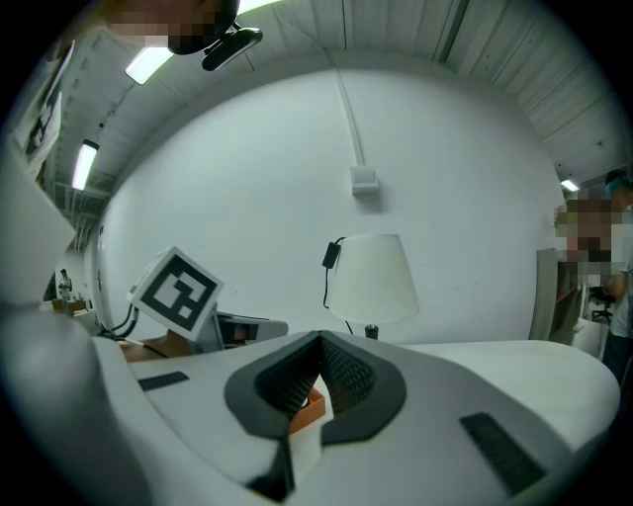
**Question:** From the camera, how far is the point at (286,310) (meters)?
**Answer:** 0.514 m.

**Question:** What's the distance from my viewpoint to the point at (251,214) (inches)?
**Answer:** 21.5 in.

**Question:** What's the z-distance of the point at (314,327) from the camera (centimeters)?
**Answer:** 49.8 cm.

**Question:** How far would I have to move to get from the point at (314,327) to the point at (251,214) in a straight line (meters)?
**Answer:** 0.483 m.

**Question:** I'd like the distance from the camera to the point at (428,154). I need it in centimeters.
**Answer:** 45.0 cm.

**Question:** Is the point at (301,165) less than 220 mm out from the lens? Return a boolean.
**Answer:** False

